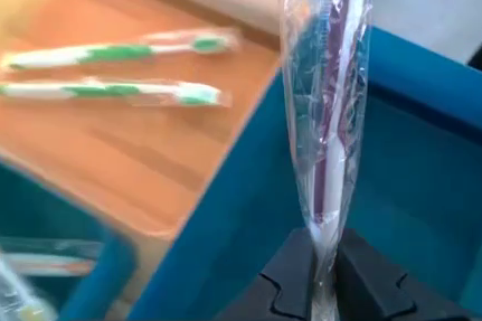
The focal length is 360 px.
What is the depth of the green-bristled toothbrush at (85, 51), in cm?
30.4
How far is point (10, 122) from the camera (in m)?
0.286
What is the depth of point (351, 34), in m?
0.076
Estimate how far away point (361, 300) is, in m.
0.070
